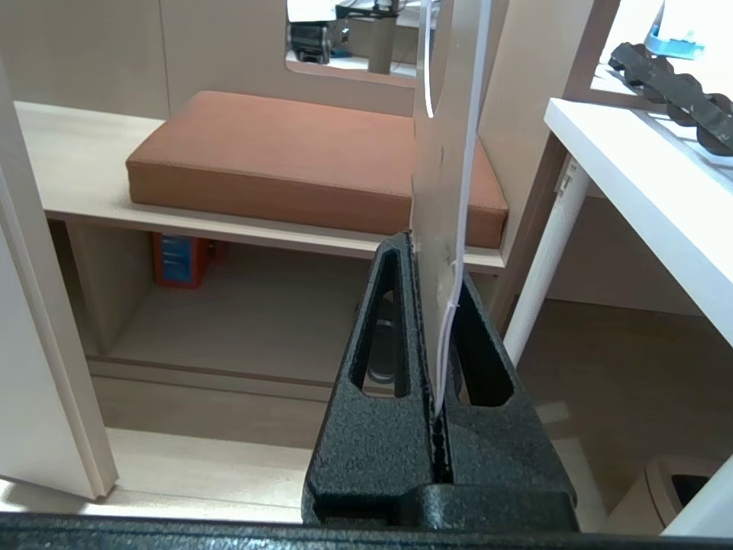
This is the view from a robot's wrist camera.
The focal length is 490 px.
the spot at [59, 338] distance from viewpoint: 656 mm
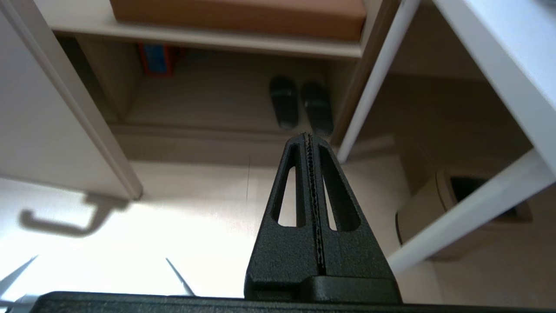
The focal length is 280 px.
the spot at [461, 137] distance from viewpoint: 1194 mm
